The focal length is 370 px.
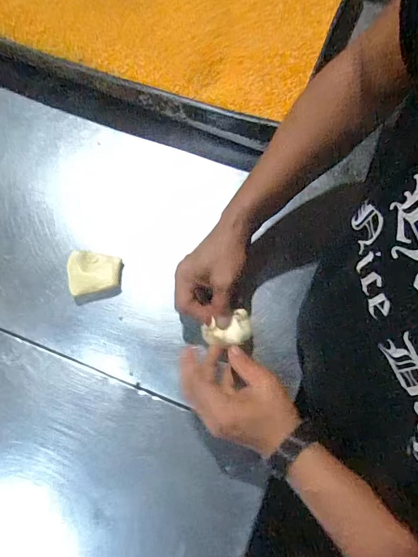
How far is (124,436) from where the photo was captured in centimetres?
42.5

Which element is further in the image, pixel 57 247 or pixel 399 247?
pixel 57 247

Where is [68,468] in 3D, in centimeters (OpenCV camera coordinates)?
(-15.8, 21.3, 41.8)

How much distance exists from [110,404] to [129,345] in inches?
2.80

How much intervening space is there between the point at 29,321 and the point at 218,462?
28.3 centimetres

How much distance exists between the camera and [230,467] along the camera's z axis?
16.55 inches

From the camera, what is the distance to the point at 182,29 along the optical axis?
55.4 centimetres

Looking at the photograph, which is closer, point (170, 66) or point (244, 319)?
point (244, 319)

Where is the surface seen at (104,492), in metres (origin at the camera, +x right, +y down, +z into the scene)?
(-0.116, 0.238, 0.415)

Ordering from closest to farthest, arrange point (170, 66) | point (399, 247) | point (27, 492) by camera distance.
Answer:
point (399, 247), point (27, 492), point (170, 66)

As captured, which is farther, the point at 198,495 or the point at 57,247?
the point at 57,247

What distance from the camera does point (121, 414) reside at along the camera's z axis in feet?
1.421

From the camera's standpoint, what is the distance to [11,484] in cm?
41.3

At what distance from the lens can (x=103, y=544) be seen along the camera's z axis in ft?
1.322

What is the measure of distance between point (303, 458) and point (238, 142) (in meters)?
0.386

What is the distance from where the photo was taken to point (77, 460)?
419mm

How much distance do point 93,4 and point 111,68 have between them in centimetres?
11.2

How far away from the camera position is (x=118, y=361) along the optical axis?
45.2 centimetres

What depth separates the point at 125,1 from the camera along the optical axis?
56.9cm

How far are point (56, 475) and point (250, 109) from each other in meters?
0.515

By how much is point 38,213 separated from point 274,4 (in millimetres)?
473

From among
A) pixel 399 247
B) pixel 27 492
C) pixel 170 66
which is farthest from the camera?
pixel 170 66

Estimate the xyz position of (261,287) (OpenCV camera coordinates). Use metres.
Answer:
(0.066, 0.011, 0.470)
